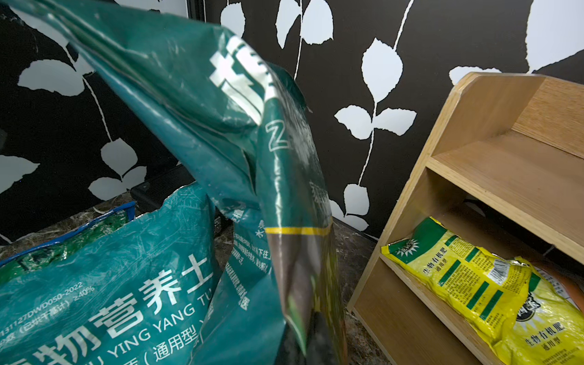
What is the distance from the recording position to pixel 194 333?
0.214m

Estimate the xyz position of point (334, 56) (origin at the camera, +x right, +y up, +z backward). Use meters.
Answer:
(0.090, 0.247, -0.491)

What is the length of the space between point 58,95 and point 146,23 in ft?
1.901

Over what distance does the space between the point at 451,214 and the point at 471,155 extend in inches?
7.87

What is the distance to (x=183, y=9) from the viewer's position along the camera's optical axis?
0.611 metres

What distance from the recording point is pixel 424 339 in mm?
390

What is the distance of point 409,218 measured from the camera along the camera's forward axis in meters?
0.316

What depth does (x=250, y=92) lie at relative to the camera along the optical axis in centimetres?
9.2

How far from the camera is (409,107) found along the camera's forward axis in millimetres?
447

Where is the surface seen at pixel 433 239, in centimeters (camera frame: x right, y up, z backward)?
(19.8, -7.4, -31.1)

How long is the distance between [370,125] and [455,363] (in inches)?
17.02

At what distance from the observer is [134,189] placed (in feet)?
1.730

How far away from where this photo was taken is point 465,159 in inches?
9.91

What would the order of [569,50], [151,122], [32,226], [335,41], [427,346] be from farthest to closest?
[32,226] → [335,41] → [427,346] → [569,50] → [151,122]

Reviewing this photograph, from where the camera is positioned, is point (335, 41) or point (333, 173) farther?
point (333, 173)

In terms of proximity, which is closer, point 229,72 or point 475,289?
point 229,72

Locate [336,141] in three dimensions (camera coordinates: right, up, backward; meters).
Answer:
(0.110, 0.093, -0.566)

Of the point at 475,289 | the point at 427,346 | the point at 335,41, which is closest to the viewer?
the point at 475,289

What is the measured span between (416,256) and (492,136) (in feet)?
0.652

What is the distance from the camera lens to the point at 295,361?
2.49 inches

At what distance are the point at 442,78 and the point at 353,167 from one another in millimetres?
241

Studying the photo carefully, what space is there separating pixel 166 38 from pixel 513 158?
1.223ft

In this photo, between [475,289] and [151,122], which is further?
[475,289]
